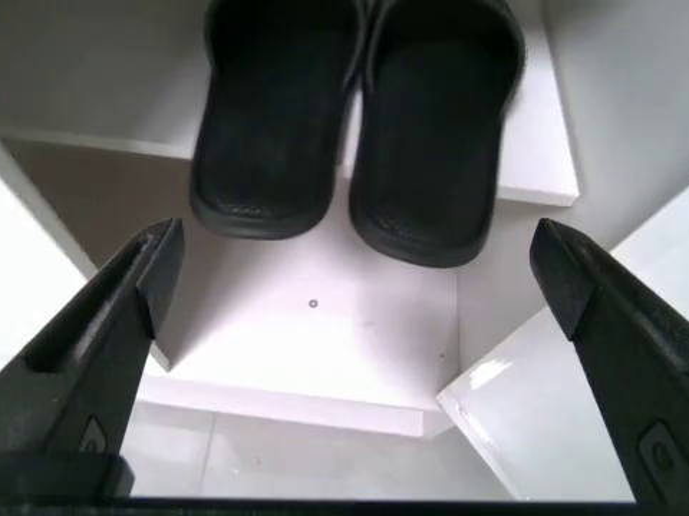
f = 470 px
### Work out how far point <465, 323> is from point <353, 162>. Use cm. No need to be exact. Tell me briefly.
Going straight from point <465, 323> to point <353, 162> covers 21 centimeters.

### Give me the depth of point <379, 240>. Use cm. No need to be exact. Use a full sentence.
The estimated depth of point <379, 240> from the camera is 21 centimeters.

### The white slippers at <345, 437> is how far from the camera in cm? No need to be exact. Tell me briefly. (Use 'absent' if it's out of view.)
absent

